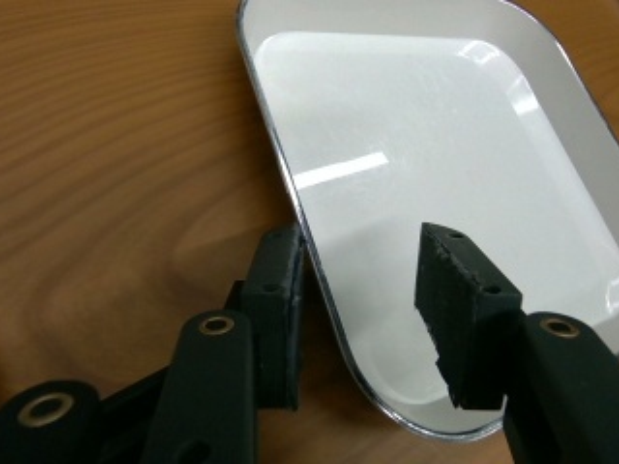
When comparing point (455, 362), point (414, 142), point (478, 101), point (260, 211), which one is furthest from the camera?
point (478, 101)

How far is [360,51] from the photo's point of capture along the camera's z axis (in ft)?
0.561

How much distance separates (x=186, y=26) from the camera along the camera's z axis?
0.493 feet

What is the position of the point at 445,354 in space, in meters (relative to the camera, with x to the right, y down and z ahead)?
(0.027, 0.024, 0.082)

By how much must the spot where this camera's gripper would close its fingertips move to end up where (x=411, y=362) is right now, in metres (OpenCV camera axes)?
(0.014, 0.028, 0.000)

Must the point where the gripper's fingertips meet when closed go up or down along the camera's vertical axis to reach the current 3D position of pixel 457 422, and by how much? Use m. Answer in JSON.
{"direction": "down", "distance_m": 0.038}

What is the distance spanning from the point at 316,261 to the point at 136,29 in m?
0.106

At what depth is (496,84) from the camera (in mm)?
191

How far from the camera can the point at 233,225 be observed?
12.7 cm

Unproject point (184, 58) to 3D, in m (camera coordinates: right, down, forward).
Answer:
(-0.042, -0.059, 0.145)

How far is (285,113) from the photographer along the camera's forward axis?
0.142 metres

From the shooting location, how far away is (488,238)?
0.156 meters

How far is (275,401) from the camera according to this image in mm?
75

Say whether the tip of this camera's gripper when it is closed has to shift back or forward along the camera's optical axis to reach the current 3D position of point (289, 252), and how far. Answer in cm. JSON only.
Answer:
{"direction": "back", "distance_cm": 2.7}

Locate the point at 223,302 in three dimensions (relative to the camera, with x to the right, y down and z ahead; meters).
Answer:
(-0.024, 0.020, 0.117)

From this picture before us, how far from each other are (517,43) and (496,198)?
8.5cm

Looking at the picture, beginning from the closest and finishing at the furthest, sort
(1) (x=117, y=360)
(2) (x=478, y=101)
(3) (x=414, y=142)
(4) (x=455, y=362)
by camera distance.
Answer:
(4) (x=455, y=362) < (1) (x=117, y=360) < (3) (x=414, y=142) < (2) (x=478, y=101)

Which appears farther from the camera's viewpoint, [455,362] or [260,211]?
[260,211]

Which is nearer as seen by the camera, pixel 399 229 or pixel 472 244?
pixel 472 244

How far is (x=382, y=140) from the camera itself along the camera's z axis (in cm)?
15.7

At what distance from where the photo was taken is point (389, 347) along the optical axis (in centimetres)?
11.5

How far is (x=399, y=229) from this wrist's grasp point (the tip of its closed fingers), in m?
0.033

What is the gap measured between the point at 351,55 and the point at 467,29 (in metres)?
0.065

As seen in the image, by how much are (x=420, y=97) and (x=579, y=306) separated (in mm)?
104

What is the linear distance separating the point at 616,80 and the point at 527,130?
10.2 centimetres

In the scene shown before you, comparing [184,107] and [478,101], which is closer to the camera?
[184,107]

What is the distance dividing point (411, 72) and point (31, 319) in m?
0.159
